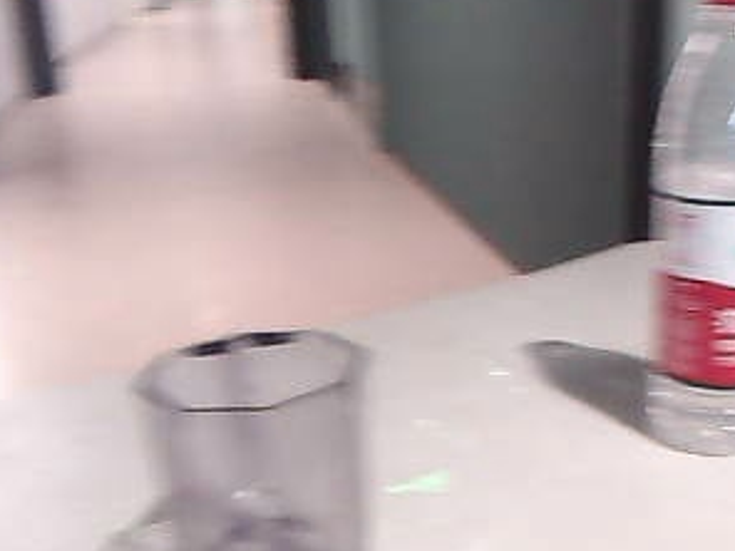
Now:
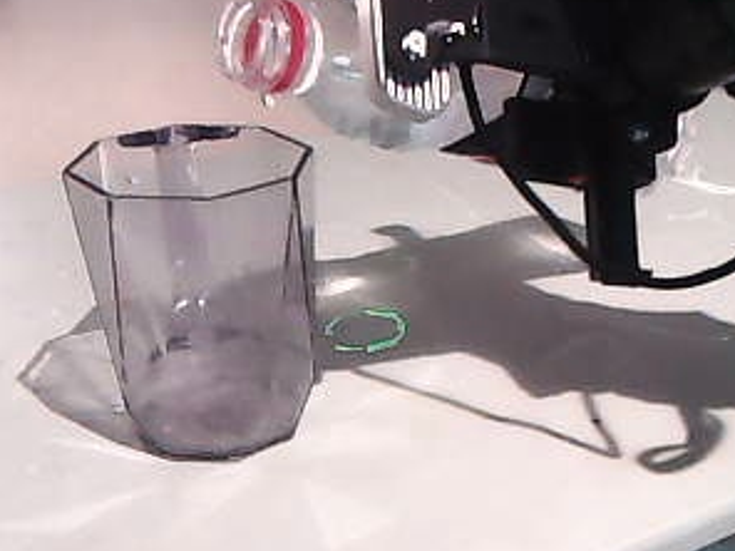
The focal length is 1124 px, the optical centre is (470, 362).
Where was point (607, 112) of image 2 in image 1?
moved
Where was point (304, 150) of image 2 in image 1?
[358, 351]
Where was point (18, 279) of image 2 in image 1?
[86, 471]
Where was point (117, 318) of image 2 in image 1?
[182, 518]
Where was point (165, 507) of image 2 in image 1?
out of view
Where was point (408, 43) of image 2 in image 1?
moved
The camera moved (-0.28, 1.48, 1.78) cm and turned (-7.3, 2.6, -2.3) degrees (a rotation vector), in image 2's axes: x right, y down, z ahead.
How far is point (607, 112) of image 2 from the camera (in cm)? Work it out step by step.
Same point in image 1: it moved, so can't triangulate
Depth by eye ≈ 38.9 cm
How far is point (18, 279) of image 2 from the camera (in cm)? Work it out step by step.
Same point in image 1: (86, 471)
Lens distortion: small
Without the rotation = (86, 471) rotated by (7.3, -2.6, 2.3) degrees = (28, 311)
Parallax in y = 311 − 279 = 32 px
Pixels from centre = 311 − 362 = -51 px
Depth = (focal length × move down − pixels from centre × move ahead) / parallax = (1124 × 1.48 − (-51) × 1.78) / 32 = (1663.52 − (-90.78)) / 32 = 1754.3 / 32 = 54.8 cm
